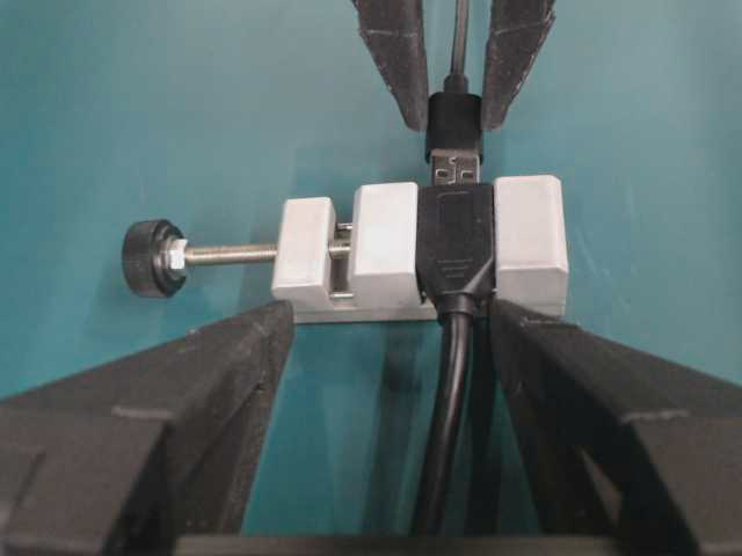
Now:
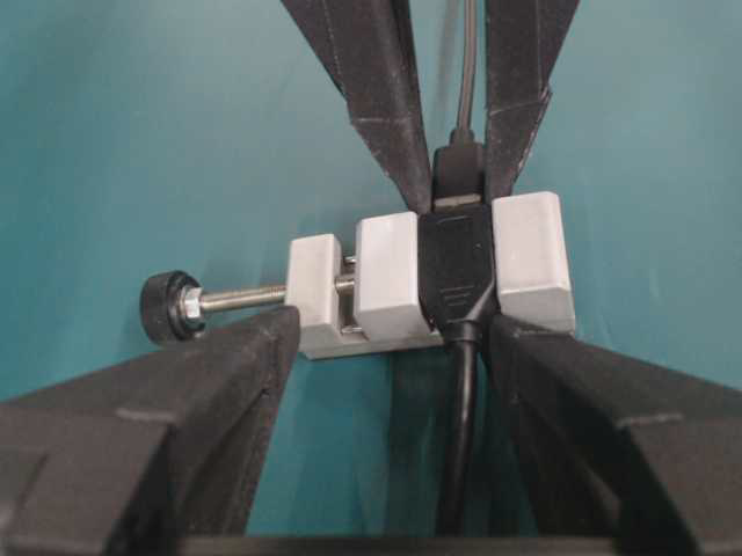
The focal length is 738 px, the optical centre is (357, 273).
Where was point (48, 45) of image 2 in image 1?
out of view
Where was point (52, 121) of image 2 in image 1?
[52, 36]
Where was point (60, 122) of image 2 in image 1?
[60, 37]
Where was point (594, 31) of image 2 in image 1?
out of view
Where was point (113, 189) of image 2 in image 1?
[112, 103]
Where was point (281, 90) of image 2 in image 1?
[283, 18]
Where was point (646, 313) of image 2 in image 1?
[627, 239]
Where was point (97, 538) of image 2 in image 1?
on the gripper
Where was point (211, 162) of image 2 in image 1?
[212, 82]
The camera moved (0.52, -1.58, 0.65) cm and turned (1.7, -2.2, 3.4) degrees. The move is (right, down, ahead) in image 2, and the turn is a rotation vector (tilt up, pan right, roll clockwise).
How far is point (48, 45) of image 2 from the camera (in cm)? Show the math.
Same point in image 1: out of view, so can't triangulate
Estimated depth ≈ 27.9 cm
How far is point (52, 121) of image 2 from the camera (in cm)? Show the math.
Same point in image 1: (52, 36)
Lens distortion: small
Corrected for the turn = (52, 36) rotated by (-1.7, 2.2, -3.4) degrees = (75, 80)
Shift in y = 80 − 121 = -41 px
Pixels from centre = 80 − 273 = -193 px
Depth = (focal length × move down − pixels from centre × move ahead) / shift = (738 × (-1.58) − (-193) × 0.65) / (-41) = (-1166.04 − (-125.45)) / (-41) = -1040.59 / (-41) = 25.4 cm
